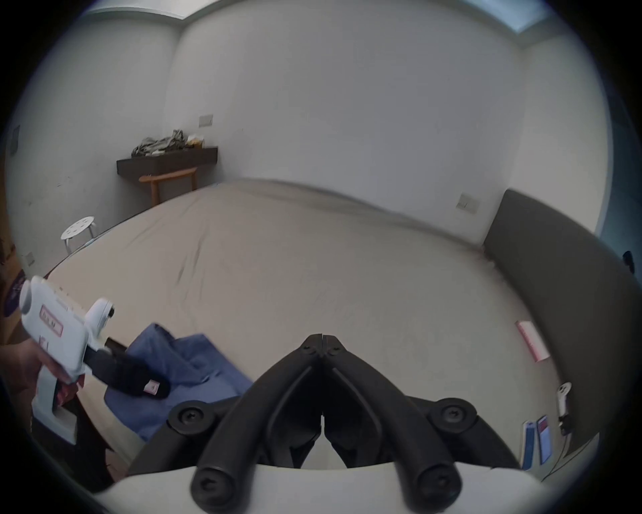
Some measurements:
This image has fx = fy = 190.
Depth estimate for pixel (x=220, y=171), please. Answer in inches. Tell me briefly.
From the lens, pixel (x=220, y=171) is about 56.1in away.
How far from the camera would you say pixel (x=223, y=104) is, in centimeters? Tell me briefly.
The range from the camera to pixel (x=223, y=104) is 109.8cm.
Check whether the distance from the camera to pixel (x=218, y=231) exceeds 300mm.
Yes.
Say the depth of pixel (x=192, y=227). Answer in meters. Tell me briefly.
From the viewpoint of this photo, pixel (x=192, y=227) is 0.619m away.
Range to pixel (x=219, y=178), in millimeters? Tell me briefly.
Pixel (x=219, y=178) is at a depth of 1457mm.
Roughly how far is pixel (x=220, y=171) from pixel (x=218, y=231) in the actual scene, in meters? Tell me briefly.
The actual distance between pixel (x=220, y=171) and pixel (x=218, y=231) is close to 1.157m.
